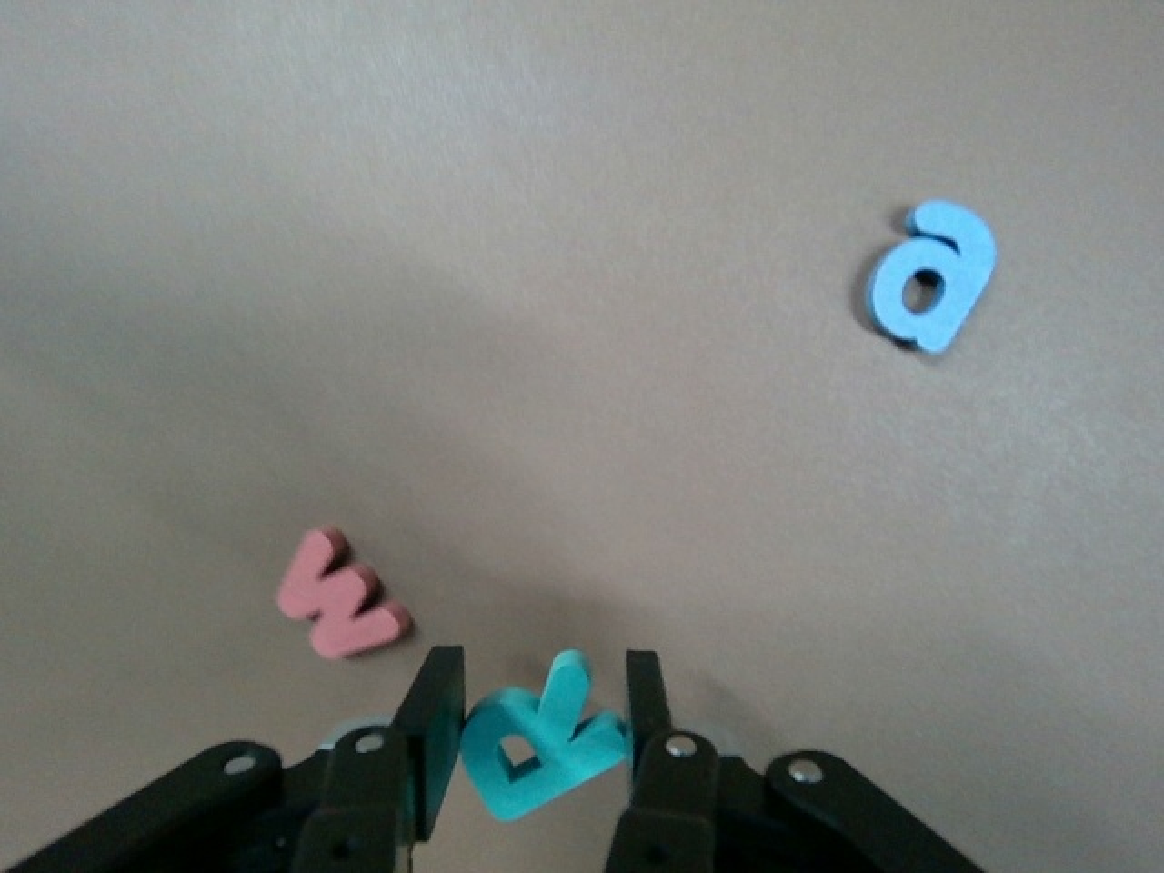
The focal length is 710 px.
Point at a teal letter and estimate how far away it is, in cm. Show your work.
Position in the image: (542, 737)
Endpoints: (513, 688), (569, 790)
Size in the image = sqrt((569 - 513)^2 + (790 - 688)^2) = 116 px
Real size ≈ 2.5 cm
Depth = focal length * real size / size in the image = 710 * 2.5 / 116 = 15.3 cm
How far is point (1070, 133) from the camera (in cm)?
16.9
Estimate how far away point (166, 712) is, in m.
0.205
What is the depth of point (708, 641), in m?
0.189
